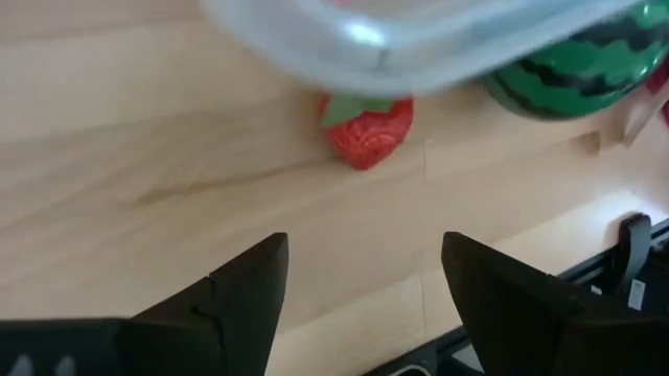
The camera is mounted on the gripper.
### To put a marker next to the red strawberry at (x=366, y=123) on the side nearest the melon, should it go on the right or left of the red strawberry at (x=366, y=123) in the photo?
right

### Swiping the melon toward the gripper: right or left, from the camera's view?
left

